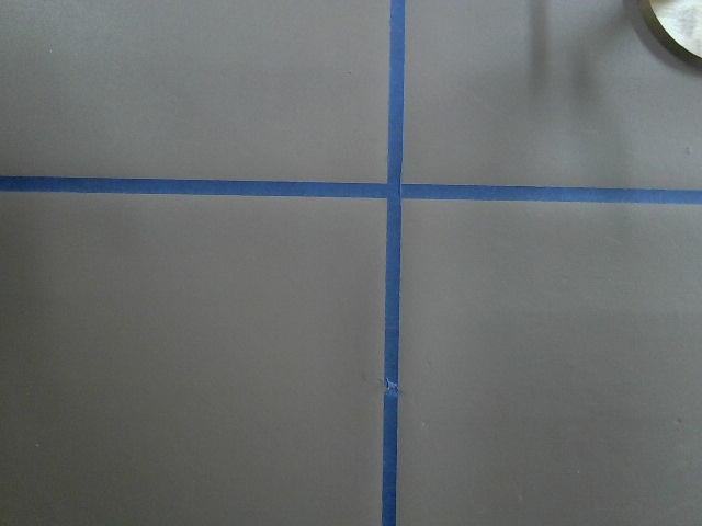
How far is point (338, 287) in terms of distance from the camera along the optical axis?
0.34 meters

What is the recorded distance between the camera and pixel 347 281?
34.5cm

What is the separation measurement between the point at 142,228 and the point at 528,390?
11.17 inches

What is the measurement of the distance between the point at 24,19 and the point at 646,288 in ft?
1.49

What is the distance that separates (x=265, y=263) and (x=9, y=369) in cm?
18.3

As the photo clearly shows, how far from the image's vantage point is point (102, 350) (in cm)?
33.8

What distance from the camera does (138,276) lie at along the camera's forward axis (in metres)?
0.34

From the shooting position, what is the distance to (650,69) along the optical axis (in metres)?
0.35

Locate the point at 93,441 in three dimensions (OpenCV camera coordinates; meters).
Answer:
(-0.172, 0.117, 0.339)

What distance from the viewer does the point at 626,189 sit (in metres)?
0.35

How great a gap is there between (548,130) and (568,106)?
0.02 m

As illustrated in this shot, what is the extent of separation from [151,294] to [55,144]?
0.12m

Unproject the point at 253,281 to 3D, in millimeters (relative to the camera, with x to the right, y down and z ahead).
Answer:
(-65, 10, 342)

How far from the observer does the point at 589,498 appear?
35.8 cm

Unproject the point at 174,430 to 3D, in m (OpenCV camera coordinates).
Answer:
(-0.118, 0.110, 0.342)

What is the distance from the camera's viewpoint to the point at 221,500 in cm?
34.4

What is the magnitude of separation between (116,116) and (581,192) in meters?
0.32

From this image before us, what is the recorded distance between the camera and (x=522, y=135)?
347 millimetres
